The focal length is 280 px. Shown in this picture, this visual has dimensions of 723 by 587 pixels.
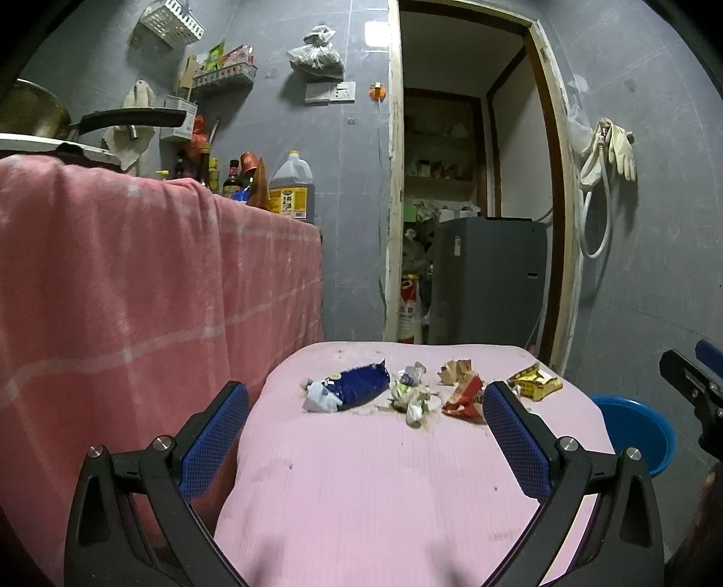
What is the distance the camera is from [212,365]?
23.8cm

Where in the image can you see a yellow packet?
(536, 387)

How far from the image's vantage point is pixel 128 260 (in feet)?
0.437

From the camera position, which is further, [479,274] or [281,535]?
[479,274]

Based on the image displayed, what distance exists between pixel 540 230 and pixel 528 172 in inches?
18.45

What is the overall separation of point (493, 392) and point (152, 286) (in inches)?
8.79

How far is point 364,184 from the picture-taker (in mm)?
818

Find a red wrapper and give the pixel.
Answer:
(466, 398)

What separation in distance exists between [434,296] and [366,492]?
1577 mm

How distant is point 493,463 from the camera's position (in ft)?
0.663

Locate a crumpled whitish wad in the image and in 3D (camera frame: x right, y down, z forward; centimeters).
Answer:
[411,395], at (5.4, 10.1, 29.4)

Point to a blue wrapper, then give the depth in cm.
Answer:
[348, 389], 31.0 cm

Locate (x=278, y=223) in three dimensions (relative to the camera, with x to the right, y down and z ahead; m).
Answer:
(-0.140, -0.134, 0.429)

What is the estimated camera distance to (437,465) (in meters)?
0.211

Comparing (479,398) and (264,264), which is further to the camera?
(264,264)

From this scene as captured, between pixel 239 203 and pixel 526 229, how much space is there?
1.344 metres

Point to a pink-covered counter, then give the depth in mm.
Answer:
(362, 506), 173 mm

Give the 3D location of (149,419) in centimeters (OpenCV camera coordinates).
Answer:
(-16.0, 8.6, 14.7)

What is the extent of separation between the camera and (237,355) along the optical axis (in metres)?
0.319

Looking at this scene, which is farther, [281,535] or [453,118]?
[453,118]

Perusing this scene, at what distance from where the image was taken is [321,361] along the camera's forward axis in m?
0.438

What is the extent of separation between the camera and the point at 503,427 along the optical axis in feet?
0.280

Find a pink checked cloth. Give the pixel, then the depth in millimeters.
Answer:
[136,294], 144 millimeters
